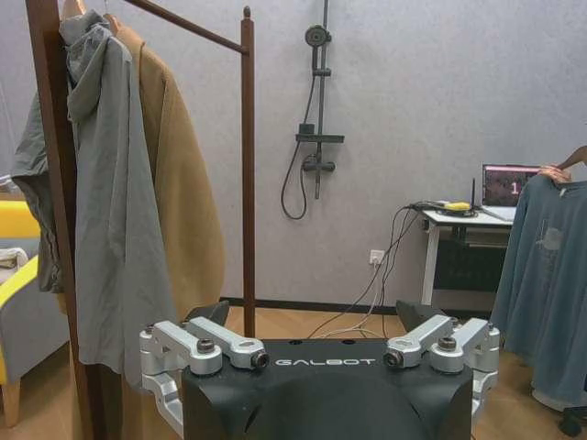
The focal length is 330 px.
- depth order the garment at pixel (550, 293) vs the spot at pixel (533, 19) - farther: the spot at pixel (533, 19)
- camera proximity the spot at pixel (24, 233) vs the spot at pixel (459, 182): the spot at pixel (24, 233)
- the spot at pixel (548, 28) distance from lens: 1.73 m
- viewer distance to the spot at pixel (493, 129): 1.84 m
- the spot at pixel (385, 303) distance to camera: 2.10 m
